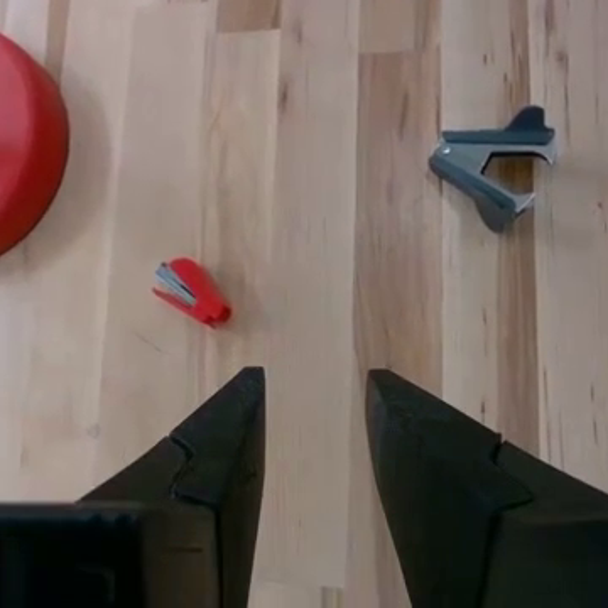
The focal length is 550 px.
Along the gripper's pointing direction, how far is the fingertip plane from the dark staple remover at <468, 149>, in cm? 18.3 centimetres from the fingertips.
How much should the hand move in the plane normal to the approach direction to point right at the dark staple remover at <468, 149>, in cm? Go 8.8 centimetres to the right and 3.8 centimetres up.
